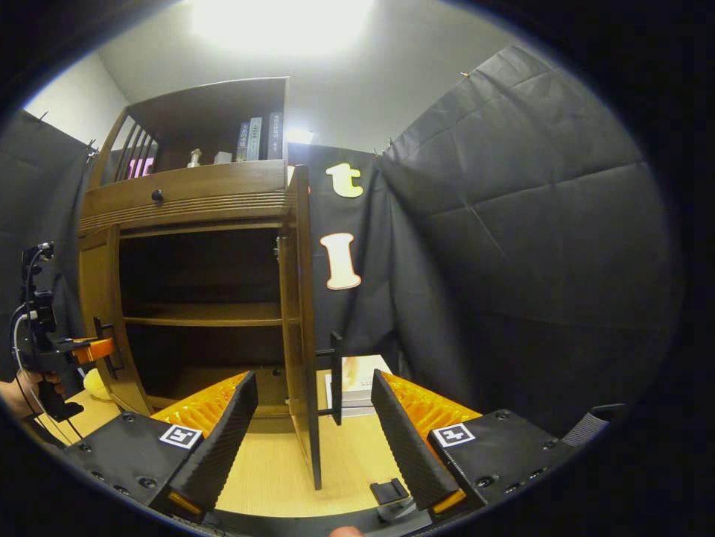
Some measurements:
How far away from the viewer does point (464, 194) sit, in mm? 773 mm
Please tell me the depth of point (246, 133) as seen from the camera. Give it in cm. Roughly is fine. 59 cm
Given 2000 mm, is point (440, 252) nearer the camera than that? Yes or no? yes
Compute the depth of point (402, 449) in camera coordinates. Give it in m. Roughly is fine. 0.07 m
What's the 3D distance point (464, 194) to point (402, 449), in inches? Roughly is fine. 35 in
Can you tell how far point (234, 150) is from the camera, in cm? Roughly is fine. 78 cm
